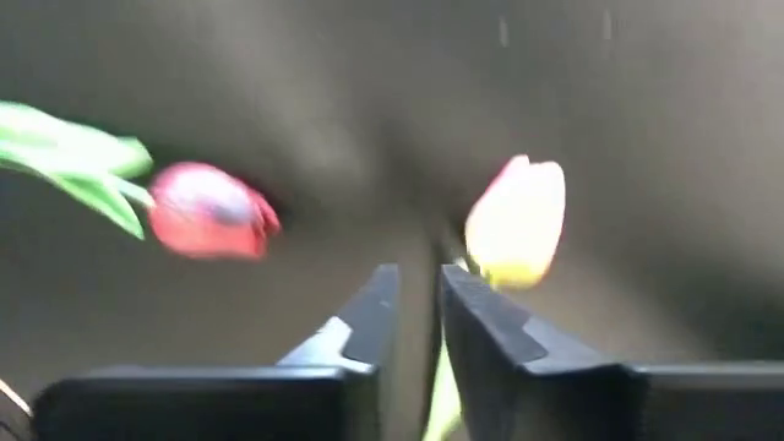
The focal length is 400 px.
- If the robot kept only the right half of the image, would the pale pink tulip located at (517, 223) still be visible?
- yes
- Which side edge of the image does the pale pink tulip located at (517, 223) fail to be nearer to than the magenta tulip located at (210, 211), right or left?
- left
